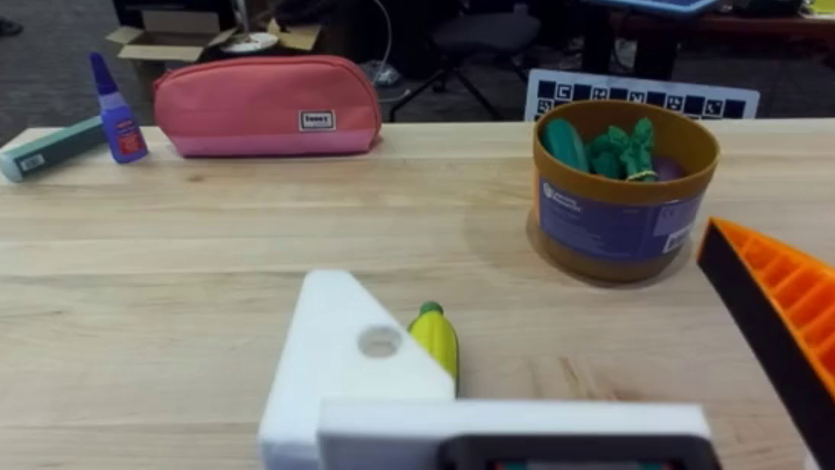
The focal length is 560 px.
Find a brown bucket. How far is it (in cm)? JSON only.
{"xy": [622, 196], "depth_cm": 37.5}
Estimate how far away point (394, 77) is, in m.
3.224
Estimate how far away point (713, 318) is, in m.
0.399
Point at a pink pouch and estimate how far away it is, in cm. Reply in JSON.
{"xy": [266, 107], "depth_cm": 60.1}
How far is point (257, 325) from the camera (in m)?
0.396
